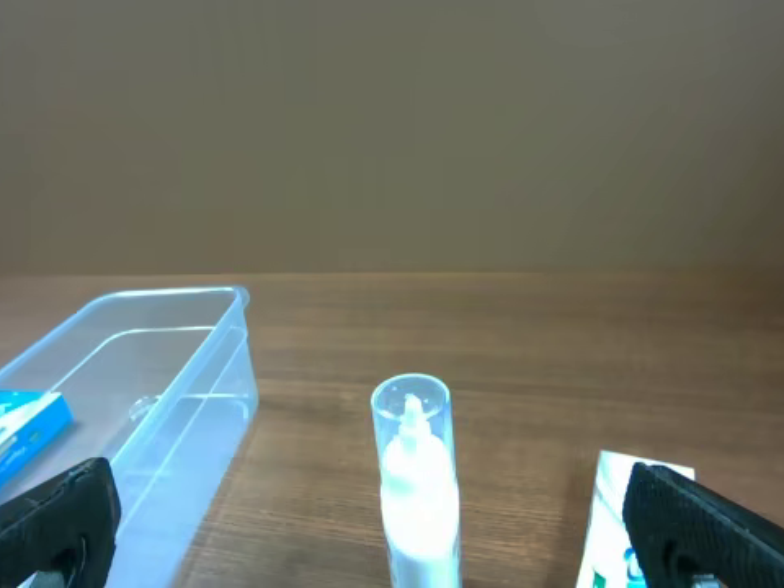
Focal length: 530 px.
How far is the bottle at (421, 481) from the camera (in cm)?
20.0
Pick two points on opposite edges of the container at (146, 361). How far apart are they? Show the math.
True span ≈ 16.1 cm
Edges: (17, 359), (230, 463)
Span in pixels = √((230 − 17)² + (463 − 359)²) = 237 px
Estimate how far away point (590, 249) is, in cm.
57.2
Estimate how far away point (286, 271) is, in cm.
67.5
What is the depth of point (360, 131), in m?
0.565
